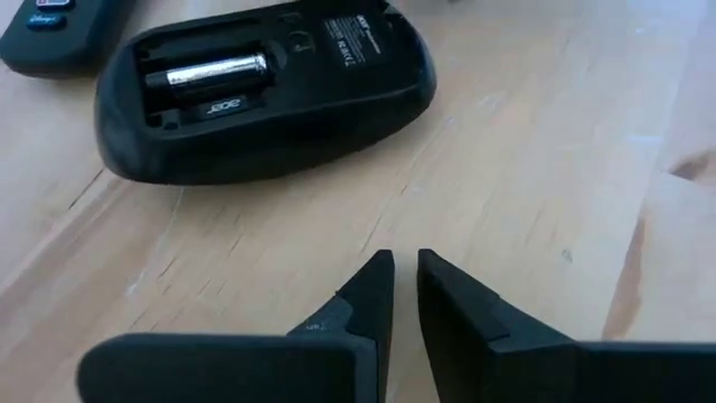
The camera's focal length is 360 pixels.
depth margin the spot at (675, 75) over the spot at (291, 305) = 3.1 centimeters
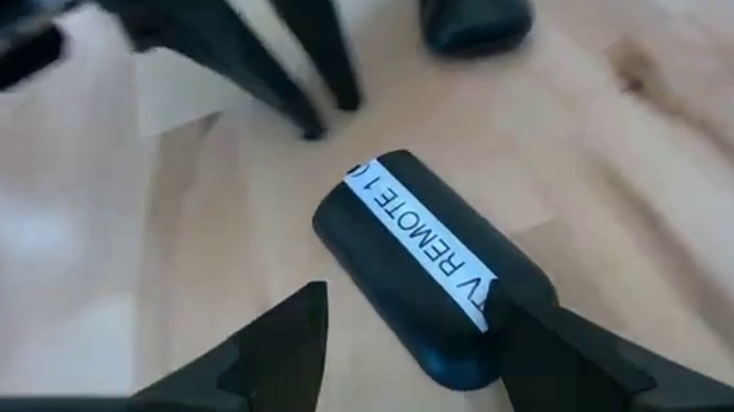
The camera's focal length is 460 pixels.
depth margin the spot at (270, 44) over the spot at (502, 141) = 5.4 centimeters
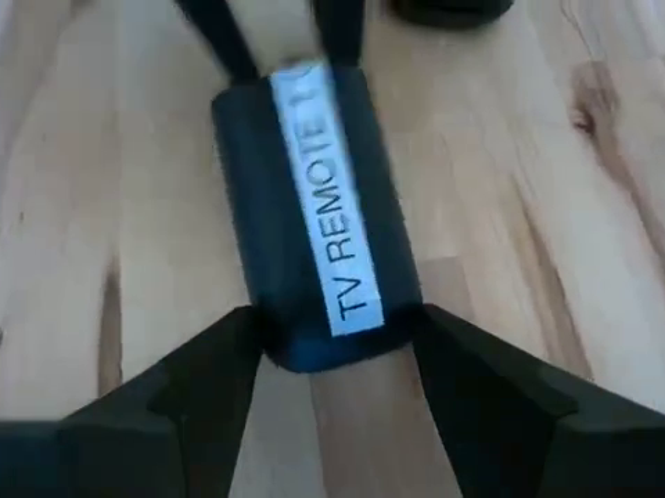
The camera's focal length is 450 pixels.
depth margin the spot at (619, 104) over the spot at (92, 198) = 2.4 centimeters
